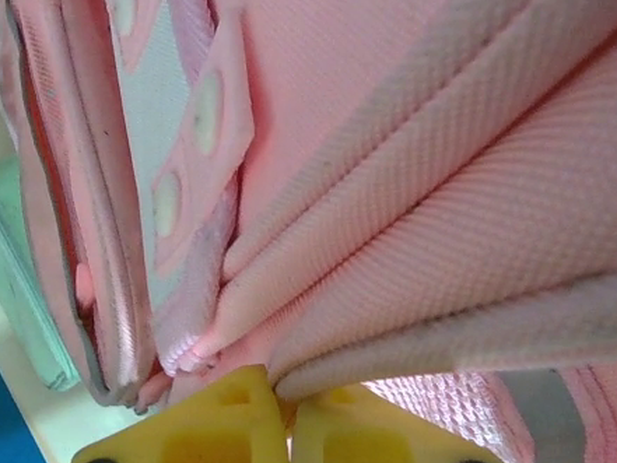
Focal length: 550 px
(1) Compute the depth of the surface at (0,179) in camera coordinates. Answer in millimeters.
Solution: 489 millimeters
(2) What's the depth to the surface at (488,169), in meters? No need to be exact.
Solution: 0.06 meters
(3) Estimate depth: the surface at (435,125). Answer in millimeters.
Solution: 64 millimeters
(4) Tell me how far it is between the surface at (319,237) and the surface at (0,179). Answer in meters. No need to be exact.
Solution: 0.50 meters
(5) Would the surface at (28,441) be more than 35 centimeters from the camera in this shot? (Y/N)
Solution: Y
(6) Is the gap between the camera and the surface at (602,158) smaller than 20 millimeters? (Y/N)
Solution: N
